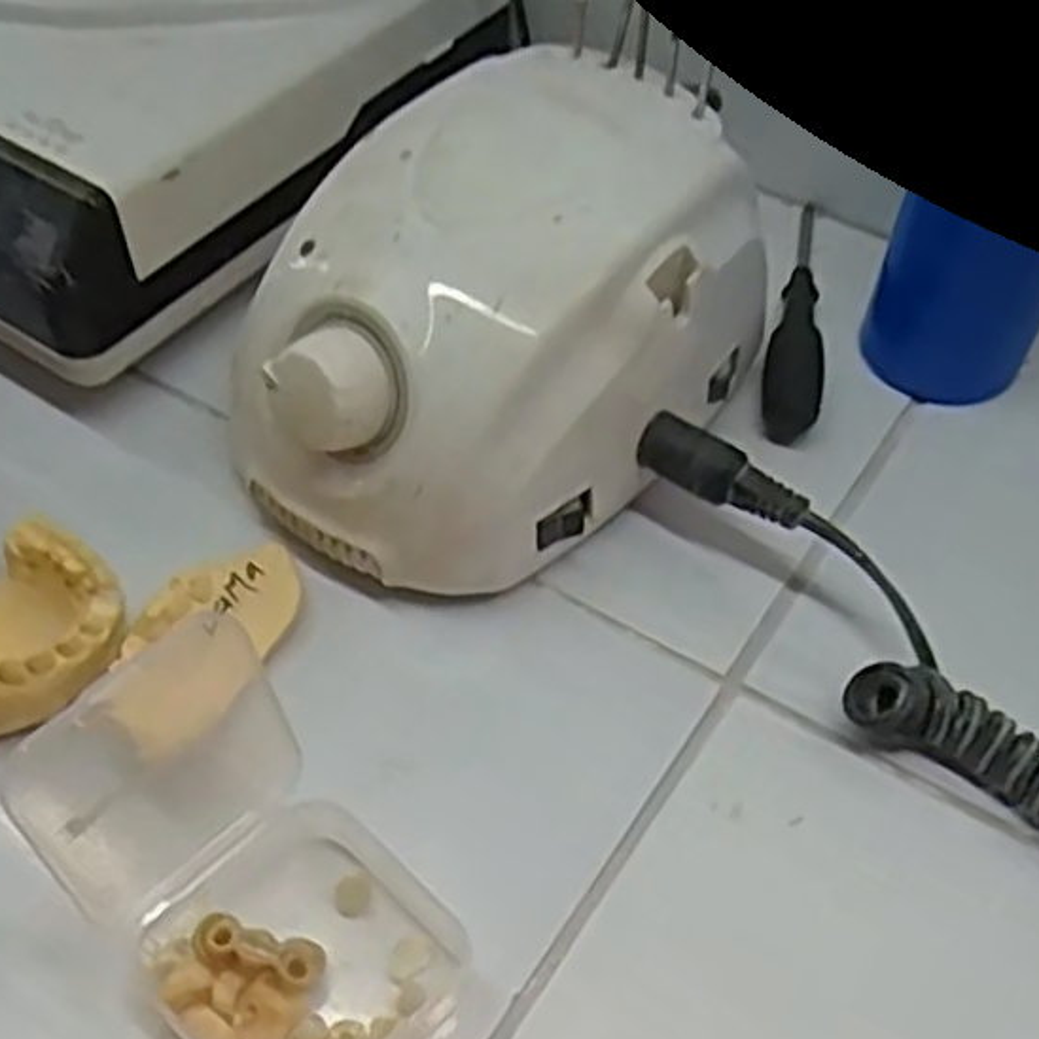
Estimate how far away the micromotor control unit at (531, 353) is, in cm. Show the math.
Opposite edges: (491, 56), (491, 595)
Physical span ≈ 14.4 cm
Span in the image = 595 - 56 = 539 px
Focal length ≈ 1170 px
Depth = focal length · physical span / span in the image = 1170 · 14.4 / 539 = 31.3 cm
